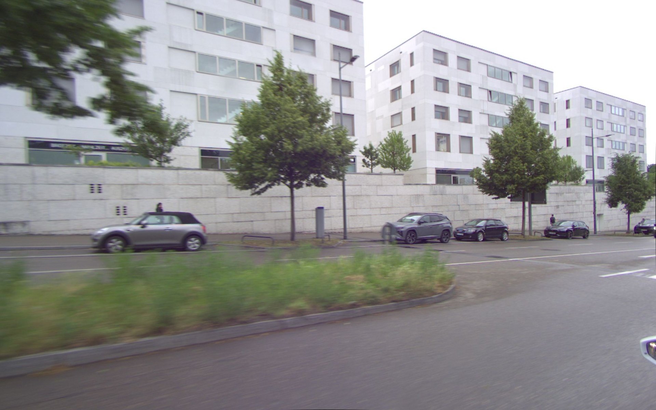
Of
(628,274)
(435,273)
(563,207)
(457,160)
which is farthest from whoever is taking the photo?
(563,207)

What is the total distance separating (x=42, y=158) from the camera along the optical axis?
19.9 m

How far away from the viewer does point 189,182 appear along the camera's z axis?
64.0 feet

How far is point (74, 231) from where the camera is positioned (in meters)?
16.6

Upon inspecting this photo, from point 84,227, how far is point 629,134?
83485 millimetres

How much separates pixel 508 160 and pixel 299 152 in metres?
18.2

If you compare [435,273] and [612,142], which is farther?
[612,142]

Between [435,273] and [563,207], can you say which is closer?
[435,273]

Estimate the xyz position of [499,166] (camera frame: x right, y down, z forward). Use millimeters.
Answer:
(12580, -2908, 25046)

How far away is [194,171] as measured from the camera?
19.6m

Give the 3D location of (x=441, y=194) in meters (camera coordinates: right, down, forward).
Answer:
(10.01, -1.07, 30.18)

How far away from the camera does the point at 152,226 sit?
12.0m

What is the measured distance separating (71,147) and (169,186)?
4966mm

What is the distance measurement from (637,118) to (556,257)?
75.6 meters

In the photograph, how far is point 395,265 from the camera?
684cm

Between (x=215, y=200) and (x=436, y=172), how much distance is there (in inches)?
991

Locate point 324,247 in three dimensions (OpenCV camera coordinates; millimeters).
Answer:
(-266, 1689, 14679)

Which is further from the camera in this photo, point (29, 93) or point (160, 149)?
point (160, 149)

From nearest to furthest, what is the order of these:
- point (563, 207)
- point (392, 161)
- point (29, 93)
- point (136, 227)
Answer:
point (29, 93) → point (136, 227) → point (392, 161) → point (563, 207)

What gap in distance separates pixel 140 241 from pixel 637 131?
86550 mm

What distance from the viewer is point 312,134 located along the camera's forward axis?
47.5 feet

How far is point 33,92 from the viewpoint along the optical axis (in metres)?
4.59

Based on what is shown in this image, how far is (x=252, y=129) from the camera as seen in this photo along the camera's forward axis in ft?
50.3
